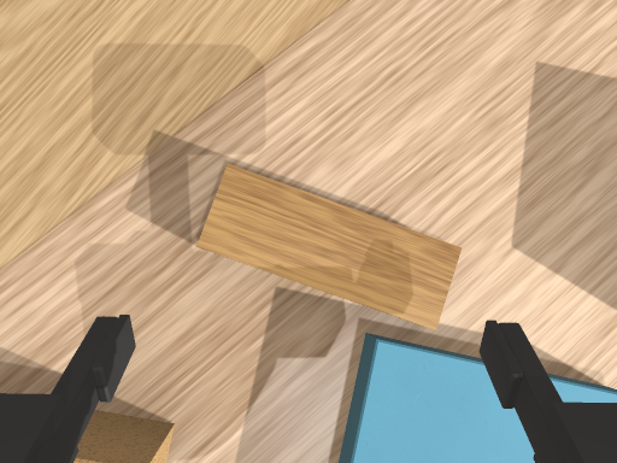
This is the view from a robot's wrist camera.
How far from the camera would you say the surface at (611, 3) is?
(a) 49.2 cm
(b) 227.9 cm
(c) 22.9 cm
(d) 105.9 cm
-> c
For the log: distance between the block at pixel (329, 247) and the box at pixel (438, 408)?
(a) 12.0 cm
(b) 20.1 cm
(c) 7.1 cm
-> c
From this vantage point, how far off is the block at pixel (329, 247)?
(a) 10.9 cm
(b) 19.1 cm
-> b
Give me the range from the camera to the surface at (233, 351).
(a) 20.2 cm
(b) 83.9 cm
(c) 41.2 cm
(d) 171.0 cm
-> a
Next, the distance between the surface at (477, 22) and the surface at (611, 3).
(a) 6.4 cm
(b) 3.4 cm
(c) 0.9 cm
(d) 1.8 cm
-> a
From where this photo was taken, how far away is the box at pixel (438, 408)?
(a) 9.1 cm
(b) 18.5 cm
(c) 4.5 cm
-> b
